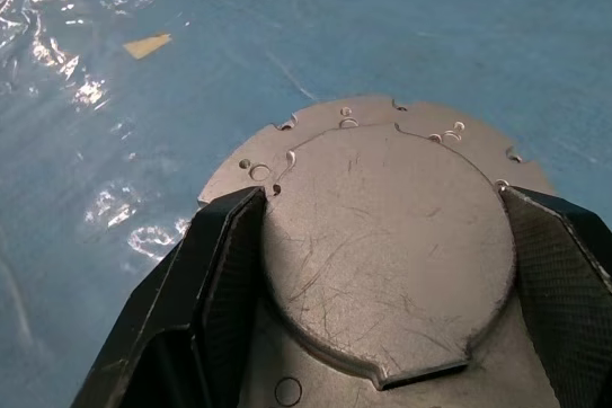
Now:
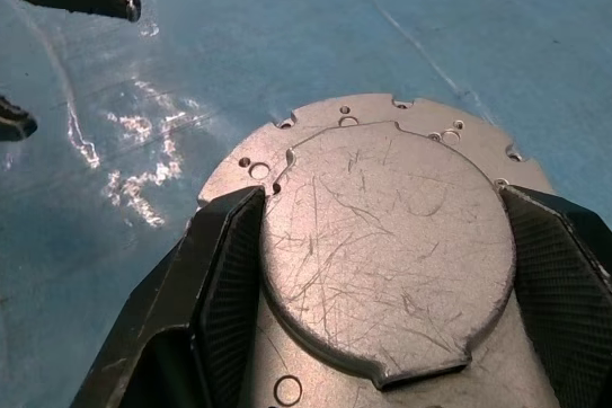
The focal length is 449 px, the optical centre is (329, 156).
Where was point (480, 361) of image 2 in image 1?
moved
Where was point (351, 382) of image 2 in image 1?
moved
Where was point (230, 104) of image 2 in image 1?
hidden
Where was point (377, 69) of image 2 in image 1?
hidden
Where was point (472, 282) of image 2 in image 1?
moved
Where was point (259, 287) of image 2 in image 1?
on the gripper
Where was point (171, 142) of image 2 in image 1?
hidden
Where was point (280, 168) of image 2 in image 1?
moved
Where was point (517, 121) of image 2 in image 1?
hidden
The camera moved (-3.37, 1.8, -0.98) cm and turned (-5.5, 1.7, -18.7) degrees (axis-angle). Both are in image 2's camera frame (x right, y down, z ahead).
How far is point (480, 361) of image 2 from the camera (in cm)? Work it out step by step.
Same point in image 1: it moved, so can't triangulate
Depth: about 8.0 cm
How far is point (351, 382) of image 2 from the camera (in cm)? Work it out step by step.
Same point in image 1: it moved, so can't triangulate
Depth: about 7.8 cm
